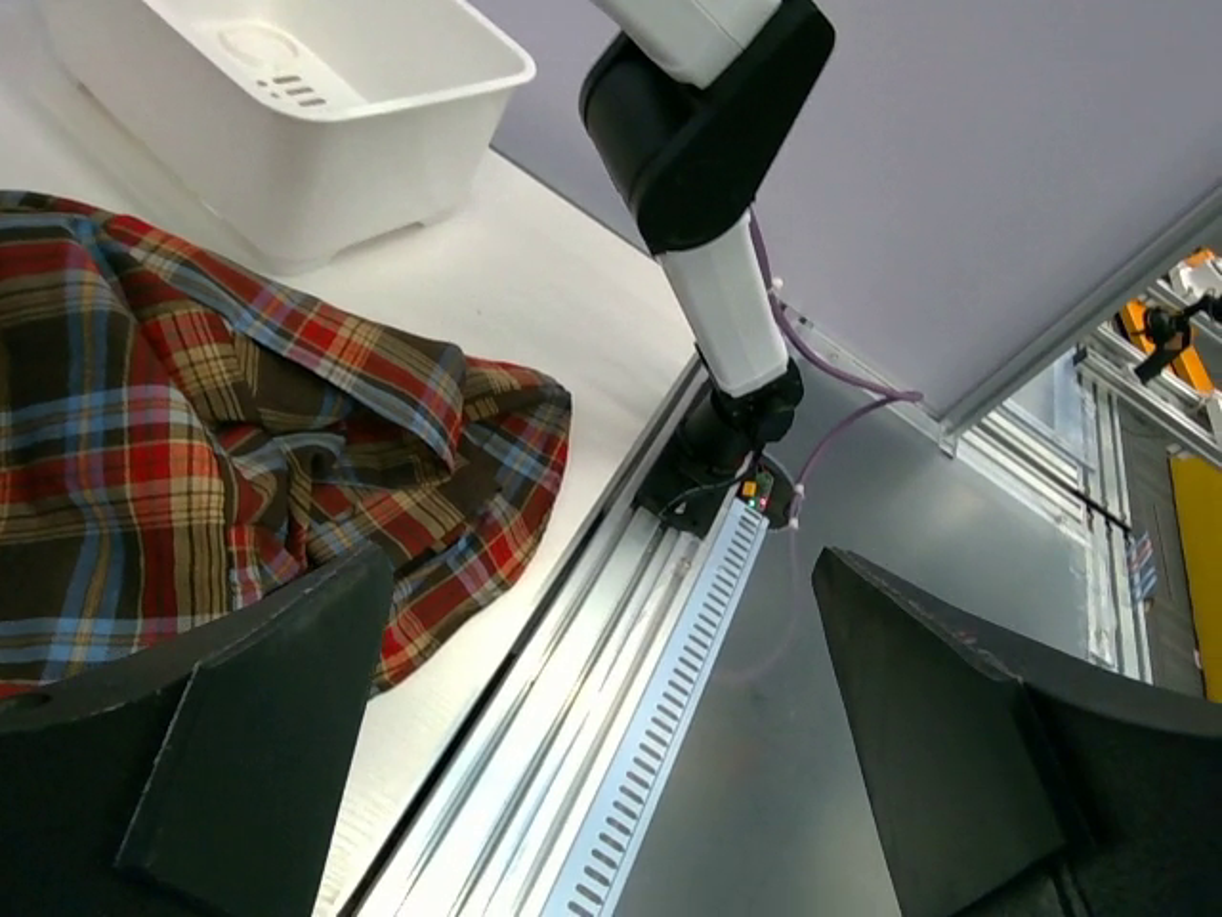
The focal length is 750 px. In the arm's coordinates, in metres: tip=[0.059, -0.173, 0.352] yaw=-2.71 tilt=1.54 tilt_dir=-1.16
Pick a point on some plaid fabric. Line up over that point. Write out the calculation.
Plaid fabric: pixel (302, 444)
Spot straight below the gripper: (349, 866)
Error right in the picture ≈ -0.085 m
Error up in the picture ≈ 0.208 m
Picture right, in the arm's axes = (cos(yaw), sin(yaw)) = (cos(-2.71), sin(-2.71)) = (-0.908, -0.418)
Picture up, in the arm's axes = (-sin(yaw), cos(yaw)) = (0.418, -0.908)
Move = error right × picture right + error up × picture up = -0.085 × (-0.908, -0.418) + 0.208 × (0.418, -0.908) = (0.164, -0.153) m
Goal = tip + move = (0.059, -0.173) + (0.164, -0.153) = (0.223, -0.326) m
Length of the move = √(0.164² + (-0.153)²) = 0.224 m
Already lined up (within 0.02 m)? 0.224 ≥ 0.02, so no
